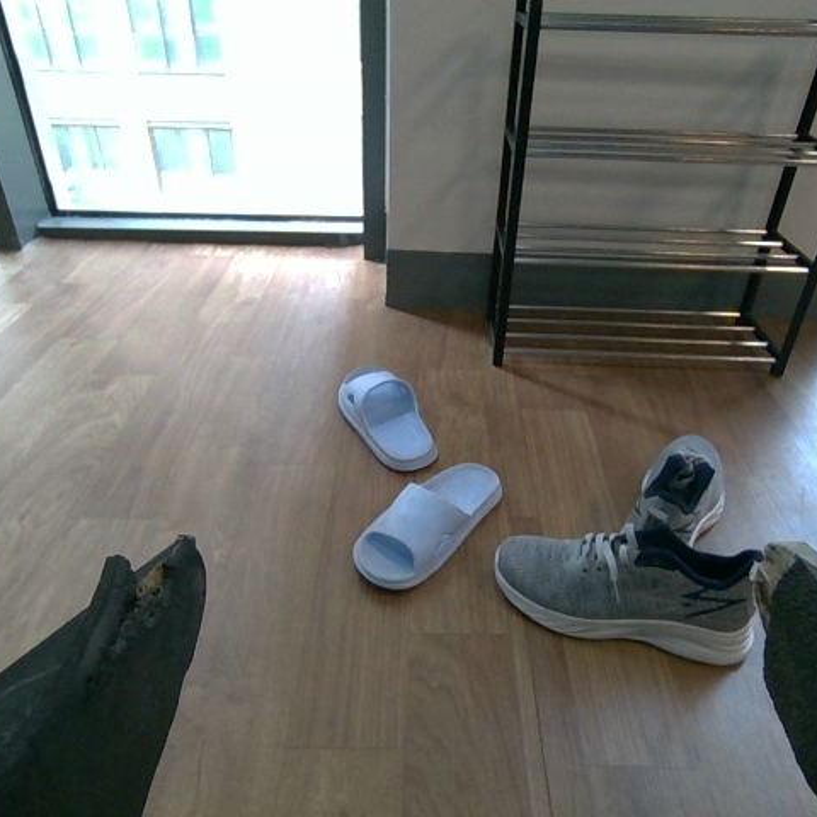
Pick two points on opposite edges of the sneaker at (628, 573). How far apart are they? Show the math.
True size ≈ 11.3 cm
Edges: (616, 638), (637, 531)
Size in pixels = sqrt((637 - 616)^2 + (638 - 531)^2) = 109 px
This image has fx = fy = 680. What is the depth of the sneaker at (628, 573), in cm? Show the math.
Distance from the camera = focal length * true size / size in pixels = 680 * 11.3 / 109 = 70.5 cm
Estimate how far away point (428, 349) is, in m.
1.285
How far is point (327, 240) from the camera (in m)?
1.776
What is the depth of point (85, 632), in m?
0.081
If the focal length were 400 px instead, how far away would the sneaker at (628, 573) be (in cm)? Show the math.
Distance from the camera = focal length * true size / size in pixels = 400 * 11.3 / 109 = 41.5 cm
